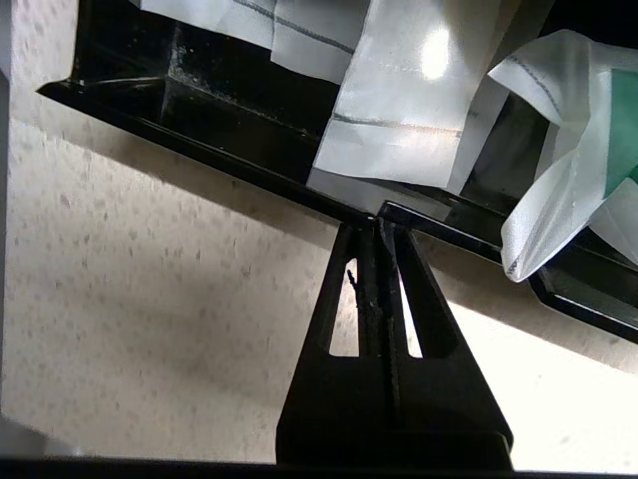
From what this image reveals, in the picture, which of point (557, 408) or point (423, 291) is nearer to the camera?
point (423, 291)

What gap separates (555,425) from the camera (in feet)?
0.582

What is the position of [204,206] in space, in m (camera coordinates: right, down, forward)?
(-0.044, -0.013, 0.172)

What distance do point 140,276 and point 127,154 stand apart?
0.053 meters

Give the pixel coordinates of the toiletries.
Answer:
[416, 100]

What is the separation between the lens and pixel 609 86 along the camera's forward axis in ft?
0.285

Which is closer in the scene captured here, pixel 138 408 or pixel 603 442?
pixel 603 442

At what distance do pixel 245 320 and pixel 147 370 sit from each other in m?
0.063

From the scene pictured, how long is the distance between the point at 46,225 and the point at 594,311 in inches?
7.96

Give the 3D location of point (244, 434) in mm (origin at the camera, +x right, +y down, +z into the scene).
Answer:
(-37, 96, 217)

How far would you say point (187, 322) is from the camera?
0.196m

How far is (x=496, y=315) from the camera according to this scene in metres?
0.163

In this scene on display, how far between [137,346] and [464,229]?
6.40 inches

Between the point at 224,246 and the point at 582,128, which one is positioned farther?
the point at 224,246

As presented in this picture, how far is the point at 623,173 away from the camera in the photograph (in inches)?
3.32

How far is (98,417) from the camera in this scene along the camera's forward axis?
0.236 meters

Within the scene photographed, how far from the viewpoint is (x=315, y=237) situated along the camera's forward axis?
166 mm

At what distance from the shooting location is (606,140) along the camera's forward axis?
0.085 metres
